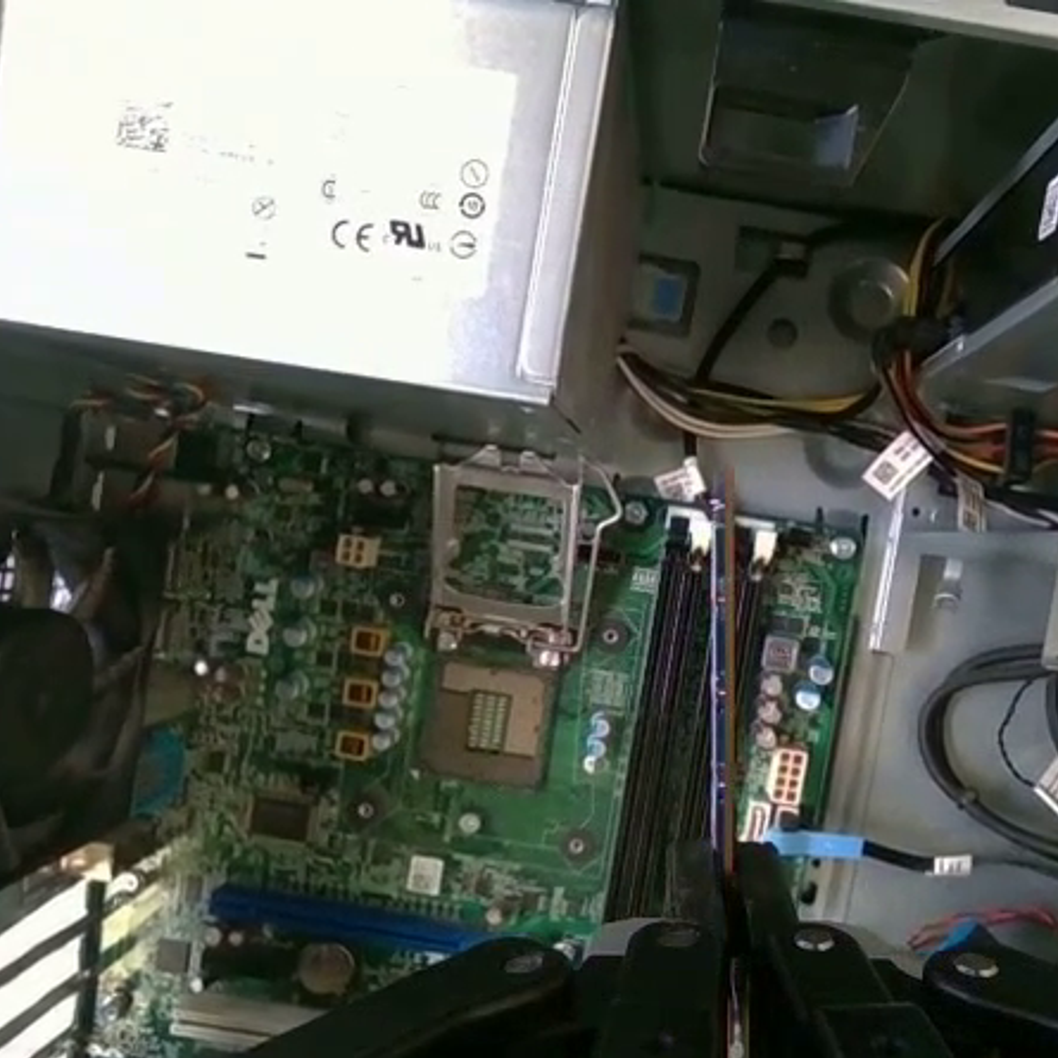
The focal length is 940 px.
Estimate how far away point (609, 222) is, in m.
0.224
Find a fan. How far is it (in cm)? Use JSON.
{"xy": [27, 616], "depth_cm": 22.3}
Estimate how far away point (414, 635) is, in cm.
32.4
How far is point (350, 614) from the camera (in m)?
0.324
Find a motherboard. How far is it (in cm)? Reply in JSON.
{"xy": [412, 766], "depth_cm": 32.7}
